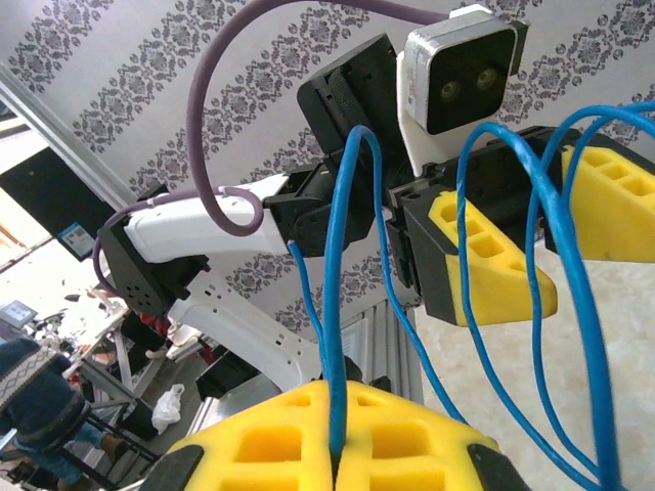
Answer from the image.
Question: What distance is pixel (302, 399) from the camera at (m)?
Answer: 0.08 m

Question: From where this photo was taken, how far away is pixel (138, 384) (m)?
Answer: 3.52 m

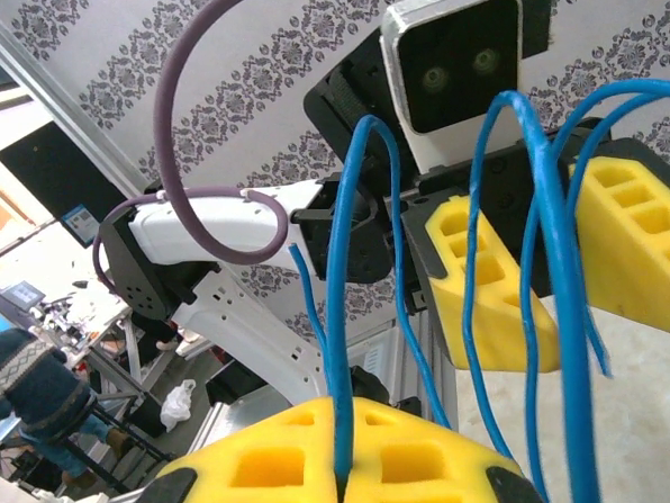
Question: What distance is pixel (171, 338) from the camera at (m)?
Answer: 3.71 m

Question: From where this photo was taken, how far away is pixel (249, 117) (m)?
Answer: 0.69 m

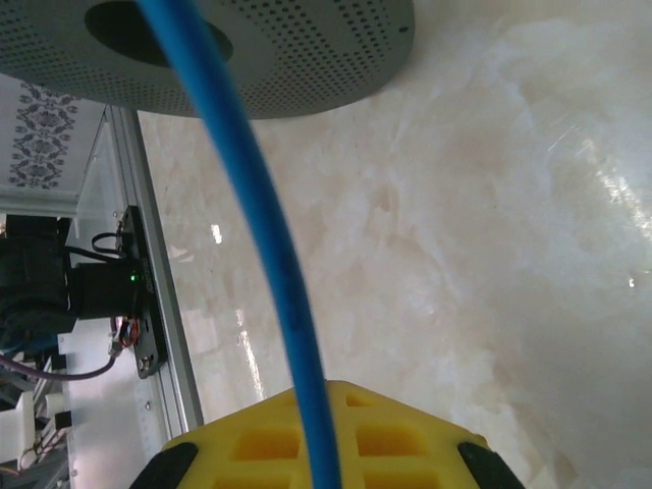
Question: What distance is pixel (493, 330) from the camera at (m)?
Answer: 0.16 m

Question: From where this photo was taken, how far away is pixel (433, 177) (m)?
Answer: 0.18 m

